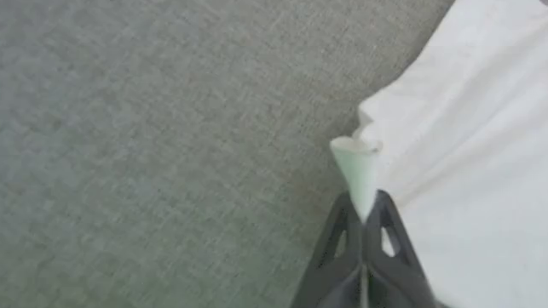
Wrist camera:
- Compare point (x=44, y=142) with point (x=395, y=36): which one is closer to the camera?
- point (x=44, y=142)
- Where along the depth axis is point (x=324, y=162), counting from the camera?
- 4.8 inches
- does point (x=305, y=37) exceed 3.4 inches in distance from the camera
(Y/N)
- Y
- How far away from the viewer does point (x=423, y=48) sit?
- 5.8 inches
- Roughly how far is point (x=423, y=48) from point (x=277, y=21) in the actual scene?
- 2.2 inches
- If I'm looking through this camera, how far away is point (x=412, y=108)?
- 5.1 inches
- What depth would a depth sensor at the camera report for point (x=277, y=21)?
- 5.3 inches
